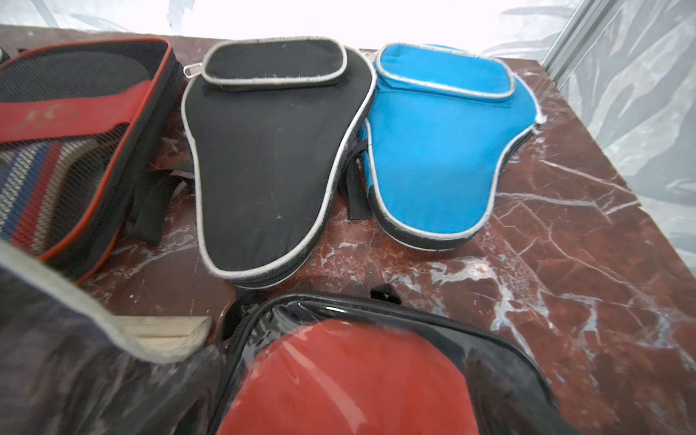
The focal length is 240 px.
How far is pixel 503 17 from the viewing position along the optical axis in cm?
35.8

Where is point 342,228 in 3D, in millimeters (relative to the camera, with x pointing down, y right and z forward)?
(7, 2, 205)

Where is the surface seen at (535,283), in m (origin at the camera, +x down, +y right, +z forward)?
(0.046, 0.150, 0.187)

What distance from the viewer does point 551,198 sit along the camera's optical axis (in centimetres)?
23.1

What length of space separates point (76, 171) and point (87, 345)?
0.496ft

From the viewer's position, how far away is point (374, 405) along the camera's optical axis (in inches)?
4.77

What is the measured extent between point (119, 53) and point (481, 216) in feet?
1.341

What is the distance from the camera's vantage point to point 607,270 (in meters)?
0.195

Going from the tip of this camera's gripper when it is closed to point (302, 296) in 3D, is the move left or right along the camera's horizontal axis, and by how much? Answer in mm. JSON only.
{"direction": "left", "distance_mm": 23}

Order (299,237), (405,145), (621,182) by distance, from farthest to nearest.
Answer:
(621,182), (405,145), (299,237)

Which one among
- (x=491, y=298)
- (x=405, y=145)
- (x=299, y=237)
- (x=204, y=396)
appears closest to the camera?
(x=204, y=396)

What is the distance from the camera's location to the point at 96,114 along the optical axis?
217 mm

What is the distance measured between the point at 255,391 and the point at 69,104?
28.9 cm

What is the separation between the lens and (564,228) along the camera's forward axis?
0.214m

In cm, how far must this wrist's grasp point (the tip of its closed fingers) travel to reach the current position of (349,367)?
4.1

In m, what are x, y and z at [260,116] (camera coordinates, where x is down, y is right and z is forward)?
(-0.085, -0.071, 0.217)

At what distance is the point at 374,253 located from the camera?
0.636 feet

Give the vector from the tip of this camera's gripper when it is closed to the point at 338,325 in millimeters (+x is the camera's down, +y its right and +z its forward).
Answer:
(6, -2, 45)

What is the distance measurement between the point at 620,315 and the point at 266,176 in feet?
0.904

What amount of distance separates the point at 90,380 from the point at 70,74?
0.301 metres

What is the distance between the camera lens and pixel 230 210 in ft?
0.563

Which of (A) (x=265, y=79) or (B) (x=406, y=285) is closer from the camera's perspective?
(B) (x=406, y=285)

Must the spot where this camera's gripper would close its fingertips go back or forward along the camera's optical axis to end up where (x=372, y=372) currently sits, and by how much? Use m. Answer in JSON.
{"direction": "forward", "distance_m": 0.033}

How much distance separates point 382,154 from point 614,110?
0.344m

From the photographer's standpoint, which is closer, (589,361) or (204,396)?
(204,396)

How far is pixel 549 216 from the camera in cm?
22.0
